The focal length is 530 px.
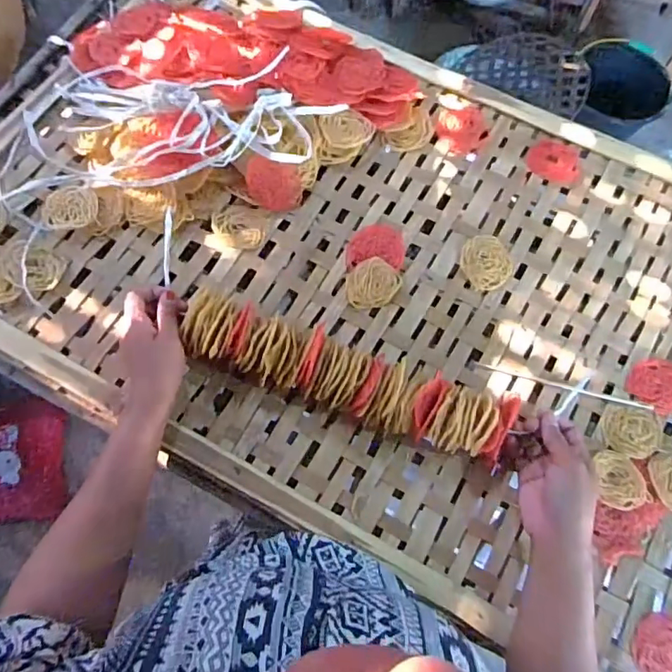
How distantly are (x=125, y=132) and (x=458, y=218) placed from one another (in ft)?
1.39

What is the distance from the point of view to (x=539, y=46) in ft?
5.83

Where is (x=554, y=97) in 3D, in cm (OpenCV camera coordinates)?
(67.6, -73.9, 164.5)

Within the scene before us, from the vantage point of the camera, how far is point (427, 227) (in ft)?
2.16

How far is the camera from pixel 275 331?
54.2 centimetres

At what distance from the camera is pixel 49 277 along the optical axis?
1.981 feet

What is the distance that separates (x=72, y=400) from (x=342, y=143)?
0.44 m

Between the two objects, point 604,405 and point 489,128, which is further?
point 489,128

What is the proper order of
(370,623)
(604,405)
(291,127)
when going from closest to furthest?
(370,623) → (604,405) → (291,127)

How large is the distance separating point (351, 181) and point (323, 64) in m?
0.16

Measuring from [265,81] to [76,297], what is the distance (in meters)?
0.35

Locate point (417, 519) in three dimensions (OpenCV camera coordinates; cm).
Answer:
(8.4, 19.0, 54.9)

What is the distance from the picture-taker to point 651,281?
2.068ft

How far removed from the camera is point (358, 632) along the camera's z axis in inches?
14.17

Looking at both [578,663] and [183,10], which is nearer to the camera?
[578,663]

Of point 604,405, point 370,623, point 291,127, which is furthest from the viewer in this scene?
point 291,127

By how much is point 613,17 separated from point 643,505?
225.6 centimetres

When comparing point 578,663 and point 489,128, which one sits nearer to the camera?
point 578,663

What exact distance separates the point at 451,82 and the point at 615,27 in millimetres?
1909

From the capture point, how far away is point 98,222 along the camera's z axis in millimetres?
631

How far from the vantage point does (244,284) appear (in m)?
0.63

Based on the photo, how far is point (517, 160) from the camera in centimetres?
68.7

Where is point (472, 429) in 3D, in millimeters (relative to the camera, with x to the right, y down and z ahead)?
(133, 91, 519)
